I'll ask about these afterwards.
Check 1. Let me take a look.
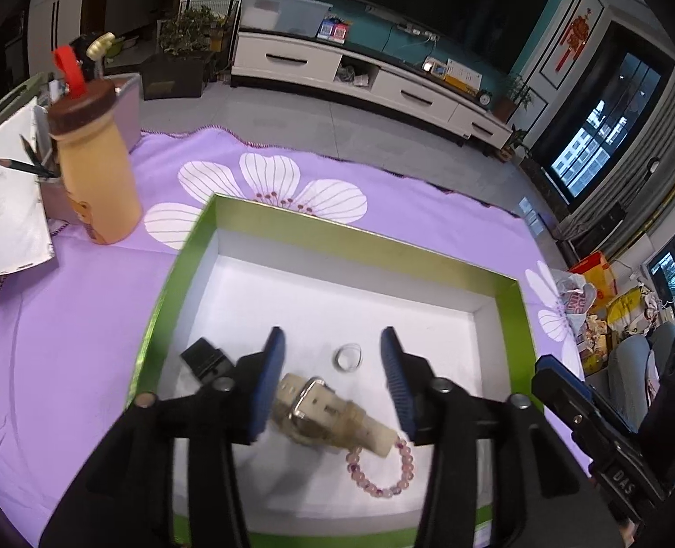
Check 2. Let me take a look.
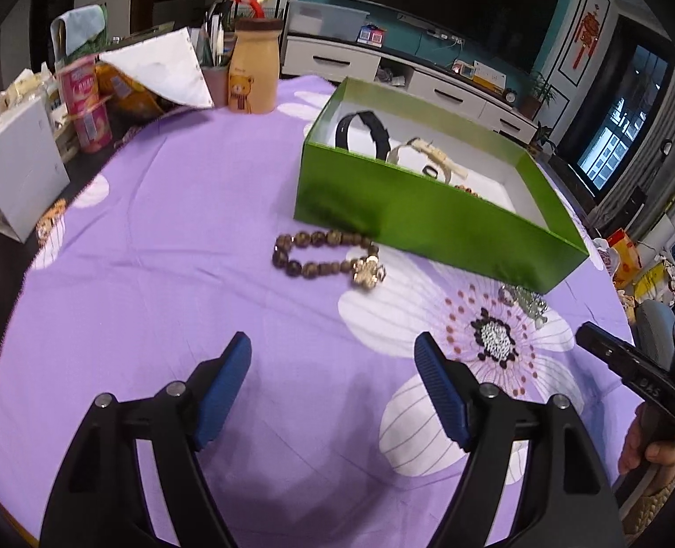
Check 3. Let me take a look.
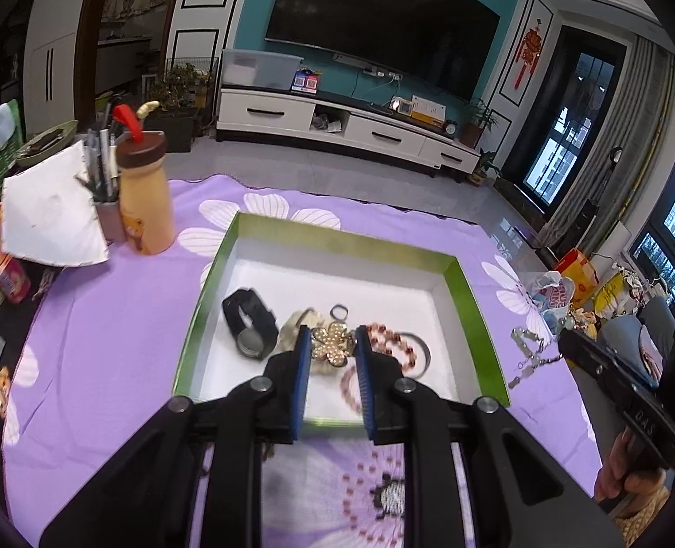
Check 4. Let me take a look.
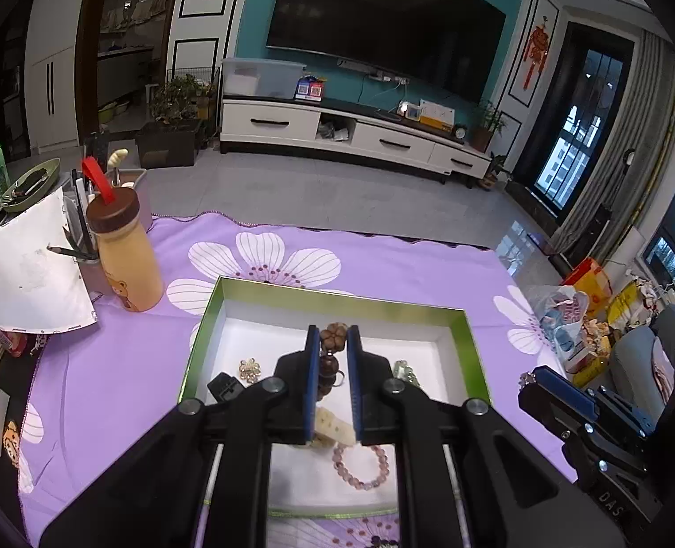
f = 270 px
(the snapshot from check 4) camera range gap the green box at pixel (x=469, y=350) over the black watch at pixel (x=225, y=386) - 0.086m
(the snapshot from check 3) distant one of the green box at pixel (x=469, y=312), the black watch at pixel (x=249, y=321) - the green box
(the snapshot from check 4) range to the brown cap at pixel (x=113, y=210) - 0.185m
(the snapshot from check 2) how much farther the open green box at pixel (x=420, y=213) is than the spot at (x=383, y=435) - 0.048m
